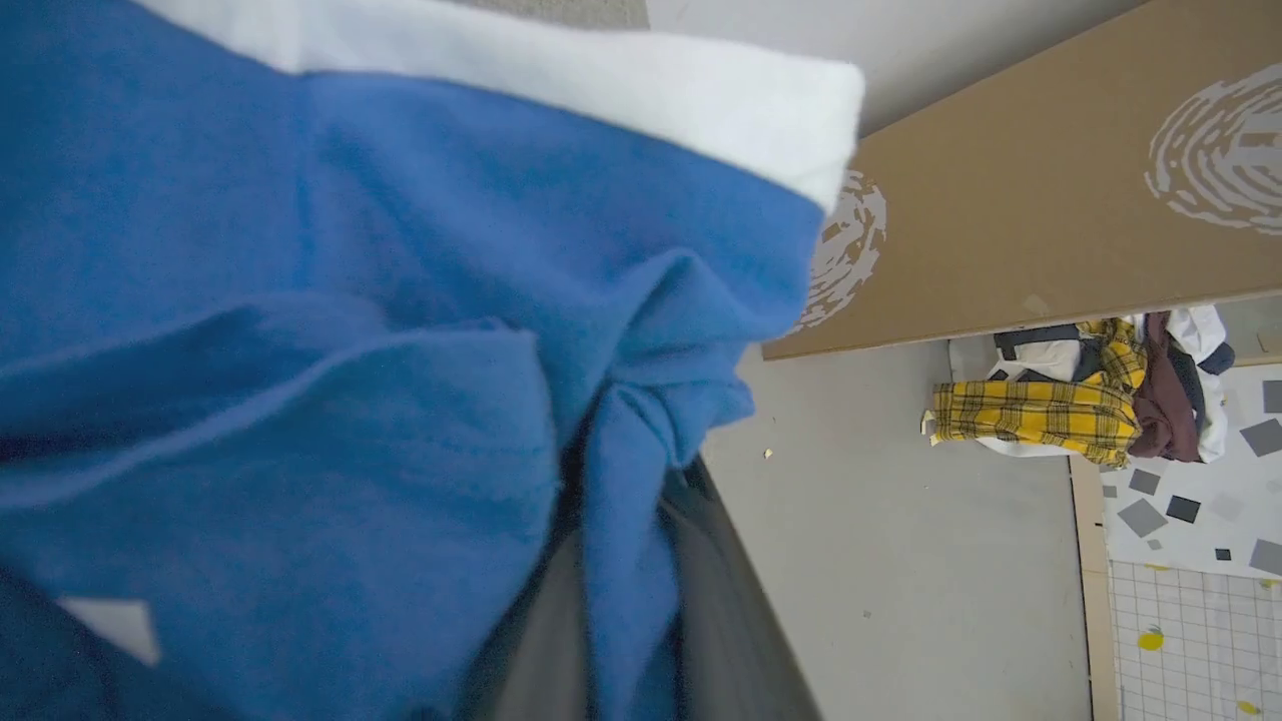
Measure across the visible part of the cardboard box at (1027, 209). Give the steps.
Actual span ≈ 21.0 cm
Edge pixels: (1008, 68), (1043, 324)
Span in the image = √((1043 - 1008)² + (324 - 68)²) = 258 px
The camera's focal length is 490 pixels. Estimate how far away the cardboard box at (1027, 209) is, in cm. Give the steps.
Distance = focal length · actual span / span in the image = 490 · 21.0 / 258 = 39.9 cm
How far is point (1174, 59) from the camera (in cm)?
30.2
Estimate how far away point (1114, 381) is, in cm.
71.5
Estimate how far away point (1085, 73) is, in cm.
34.2
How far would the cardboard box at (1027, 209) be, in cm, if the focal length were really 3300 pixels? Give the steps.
Distance = focal length · actual span / span in the image = 3300 · 21.0 / 258 = 268.6 cm
